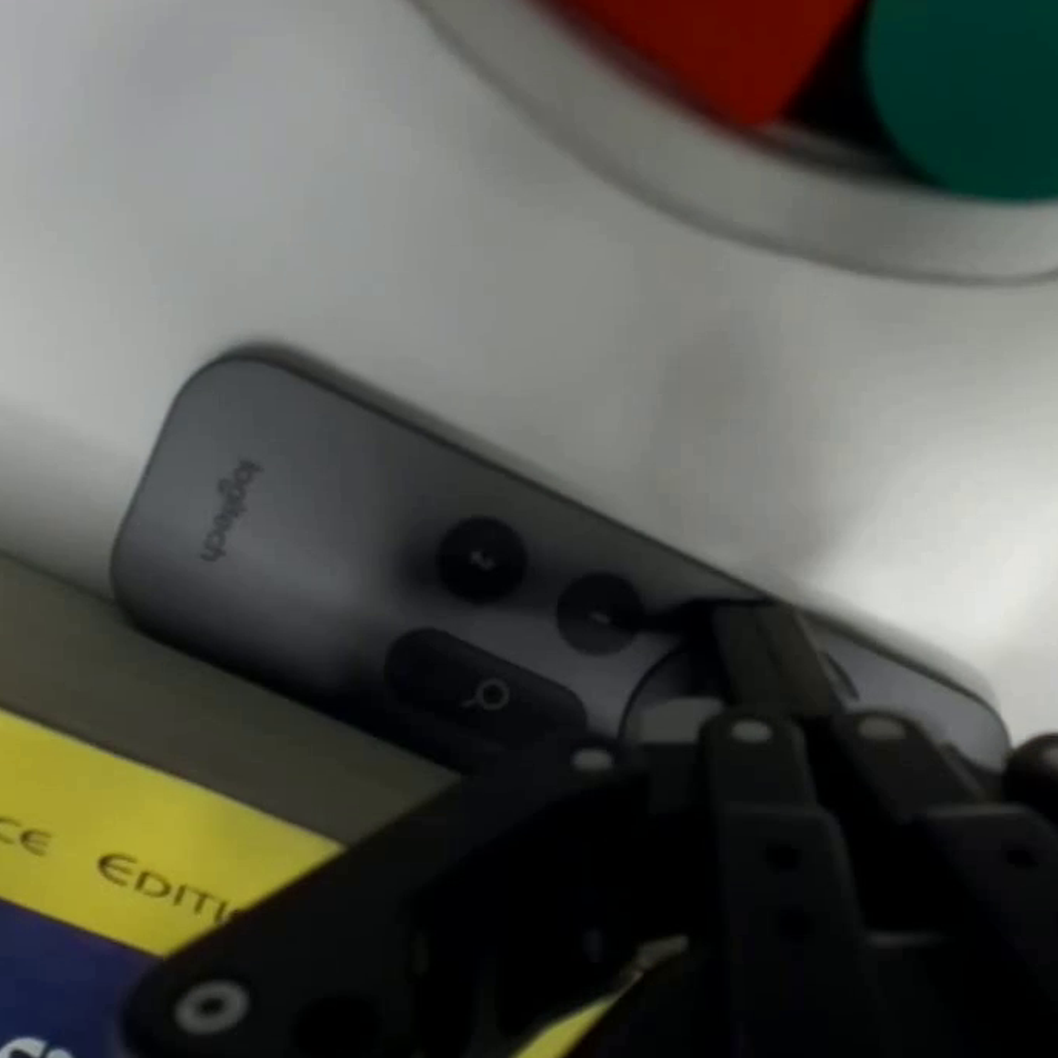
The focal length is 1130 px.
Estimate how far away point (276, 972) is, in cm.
8.9
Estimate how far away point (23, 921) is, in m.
0.14
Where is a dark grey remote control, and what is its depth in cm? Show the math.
Position in the image: (344, 559)
Endpoints: (357, 722), (485, 463)
Span in pixels = sqrt((485 - 357)**2 + (722 - 463)**2) = 289 px
True span ~ 4.5 cm
Distance = focal length * true span / span in pixels = 1130 * 4.5 / 289 = 17.6 cm
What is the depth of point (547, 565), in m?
0.17
